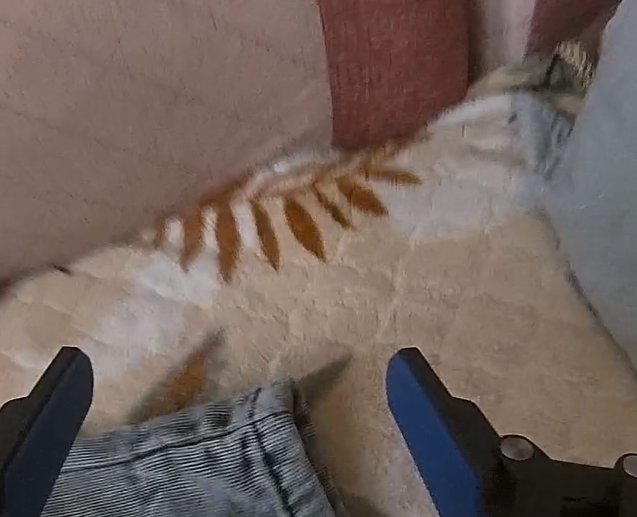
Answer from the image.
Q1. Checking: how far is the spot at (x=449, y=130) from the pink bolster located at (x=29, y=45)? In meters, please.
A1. ~0.206 meters

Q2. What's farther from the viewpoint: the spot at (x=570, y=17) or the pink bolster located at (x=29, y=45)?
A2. The spot at (x=570, y=17)

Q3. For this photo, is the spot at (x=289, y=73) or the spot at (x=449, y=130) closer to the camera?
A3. The spot at (x=289, y=73)

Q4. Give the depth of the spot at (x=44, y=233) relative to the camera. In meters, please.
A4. ~0.197 meters

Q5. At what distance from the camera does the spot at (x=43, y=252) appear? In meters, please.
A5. ~0.202 meters

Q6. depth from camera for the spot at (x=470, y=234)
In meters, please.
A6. ~0.200 meters

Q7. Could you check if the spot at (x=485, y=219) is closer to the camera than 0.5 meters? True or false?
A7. True

